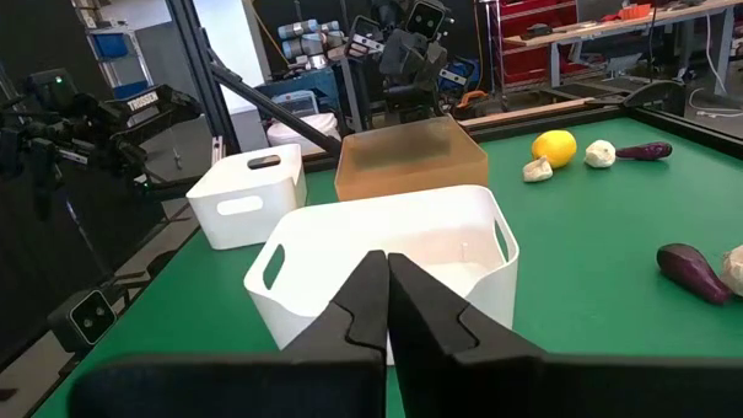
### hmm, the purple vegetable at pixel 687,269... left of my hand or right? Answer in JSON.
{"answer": "right"}

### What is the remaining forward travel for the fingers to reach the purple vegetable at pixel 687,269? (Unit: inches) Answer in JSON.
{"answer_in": 6.5}

